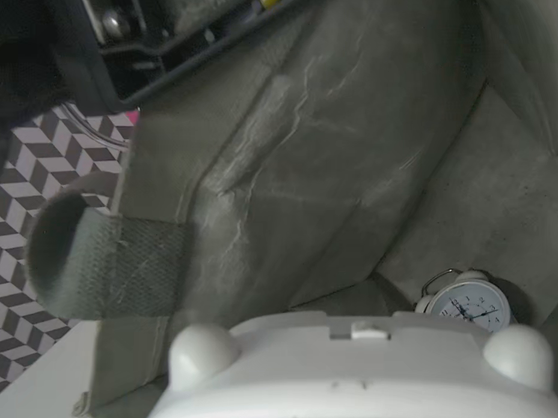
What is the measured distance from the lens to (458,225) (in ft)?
1.131

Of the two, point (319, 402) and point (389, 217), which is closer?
point (319, 402)

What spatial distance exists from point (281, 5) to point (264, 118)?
3.9 centimetres

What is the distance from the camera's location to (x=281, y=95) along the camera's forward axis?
0.490 ft

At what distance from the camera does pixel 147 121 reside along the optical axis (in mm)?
134

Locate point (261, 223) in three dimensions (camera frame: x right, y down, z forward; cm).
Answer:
(-0.7, 0.7, 17.8)

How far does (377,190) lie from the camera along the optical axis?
25.6 centimetres

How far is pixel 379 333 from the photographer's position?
7.5 centimetres

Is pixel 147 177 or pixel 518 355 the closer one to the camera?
pixel 518 355

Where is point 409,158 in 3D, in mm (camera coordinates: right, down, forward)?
(86, -30, 265)

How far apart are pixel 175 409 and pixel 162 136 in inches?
3.62

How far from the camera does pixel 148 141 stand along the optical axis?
0.447 ft

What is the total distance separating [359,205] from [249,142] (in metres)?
0.117

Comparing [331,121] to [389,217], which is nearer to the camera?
[331,121]

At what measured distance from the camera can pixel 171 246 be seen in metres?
0.158

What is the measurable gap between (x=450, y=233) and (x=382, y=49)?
0.228 m

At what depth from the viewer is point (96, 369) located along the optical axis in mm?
157
